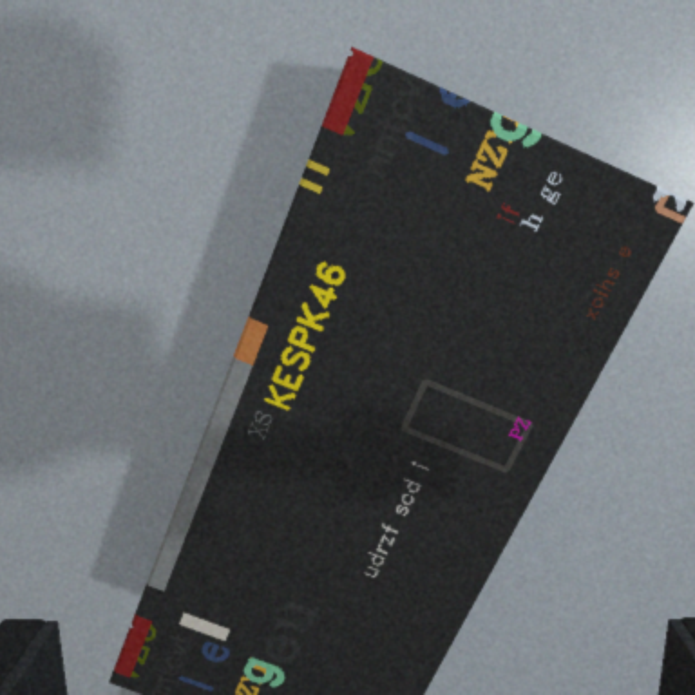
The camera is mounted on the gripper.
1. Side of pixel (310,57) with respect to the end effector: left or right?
Left.
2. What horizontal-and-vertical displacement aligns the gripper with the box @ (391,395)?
0.2 inches right / 0.7 inches up.
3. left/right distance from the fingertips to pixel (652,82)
2.8 inches right.
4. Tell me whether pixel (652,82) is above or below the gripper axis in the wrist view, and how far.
3.3 inches up.
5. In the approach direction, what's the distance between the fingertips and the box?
2.4 inches.
